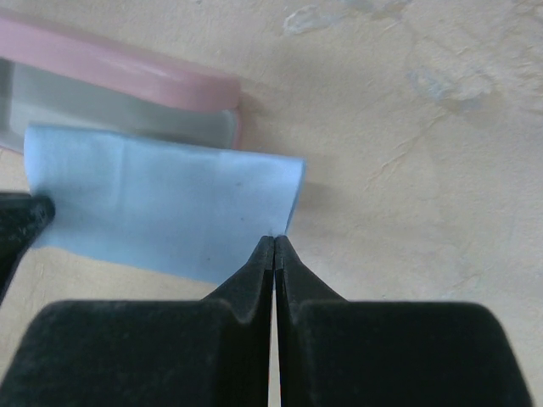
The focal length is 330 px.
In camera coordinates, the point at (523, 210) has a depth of 0.19 m.
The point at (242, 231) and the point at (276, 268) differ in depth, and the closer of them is the point at (276, 268).
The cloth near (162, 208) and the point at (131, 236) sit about 0.02 m from each other.
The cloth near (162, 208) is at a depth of 0.16 m.
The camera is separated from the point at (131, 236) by 0.17 m.
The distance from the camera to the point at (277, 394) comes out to 0.10 m.
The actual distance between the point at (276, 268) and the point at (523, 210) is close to 0.17 m.
